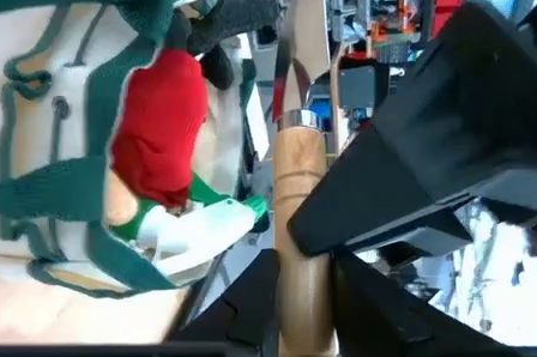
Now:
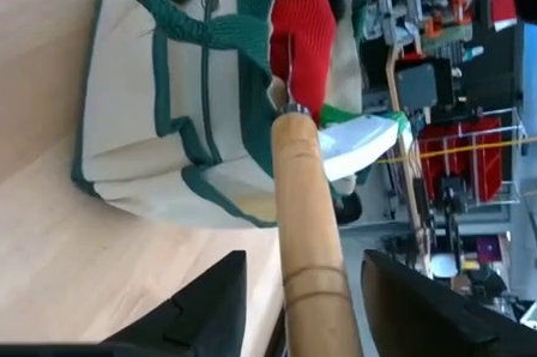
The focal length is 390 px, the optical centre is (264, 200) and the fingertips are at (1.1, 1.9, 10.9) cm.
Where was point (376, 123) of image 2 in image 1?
[238, 207]
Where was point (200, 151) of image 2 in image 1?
[46, 252]
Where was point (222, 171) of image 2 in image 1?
[68, 269]
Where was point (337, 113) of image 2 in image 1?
[206, 191]
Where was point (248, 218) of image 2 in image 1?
[104, 293]
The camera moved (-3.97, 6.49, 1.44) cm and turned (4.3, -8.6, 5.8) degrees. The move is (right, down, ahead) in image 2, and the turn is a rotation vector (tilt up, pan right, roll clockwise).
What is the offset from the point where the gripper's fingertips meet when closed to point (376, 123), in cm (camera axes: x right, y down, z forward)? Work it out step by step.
Match in image 1: (238, 207)
Lens distortion: small
Corrected for the turn = (238, 207) rotated by (-4.3, 8.6, -5.8) degrees = (299, 236)
Disparity in y = 236 - 123 = 113 px
Pixels from centre = 236 - 200 = 36 px
Depth = (focal length · move down - pixels from centre · move ahead) / disparity = (390 · 6.49 - 36 · 1.44) / 113 = (2531.1 - 51.84) / 113 = 2479.26 / 113 = 21.9 cm
Right of the camera = (x - centre x) · depth / focal length = (376 - 264) · 21.9 / 390 = 6.3 cm
Down from the camera = (y - centre y) · depth / focal length = (123 - 200) · 21.9 / 390 = -4.3 cm
Offset = (right, down, depth) - fingertips = (6.3, -4.3, 21.9) - (1.1, 1.9, 10.9) = (5.2, -6.2, 11.0) cm
Between the fingers? no
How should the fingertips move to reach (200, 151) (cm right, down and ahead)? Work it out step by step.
Match in image 1: (46, 252)
Lens distortion: small
Corrected for the turn = (46, 252) rotated by (-4.3, 8.6, -5.8) degrees = (122, 295)
Disparity in y = 295 - 151 = 144 px
Pixels from centre = 295 - 200 = 95 px
Depth = (focal length · move down - pixels from centre · move ahead) / disparity = (390 · 6.49 - 95 · 1.44) / 144 = (2531.1 - 136.8) / 144 = 2394.3 / 144 = 16.6 cm
Right of the camera = (x - centre x) · depth / focal length = (200 - 264) · 16.6 / 390 = -2.7 cm
Down from the camera = (y - centre y) · depth / focal length = (151 - 200) · 16.6 / 390 = -2.1 cm
Offset = (right, down, depth) - fingertips = (-2.7, -2.1, 16.6) - (1.1, 1.9, 10.9) = (-3.8, -4.0, 5.7) cm
Between the fingers? no
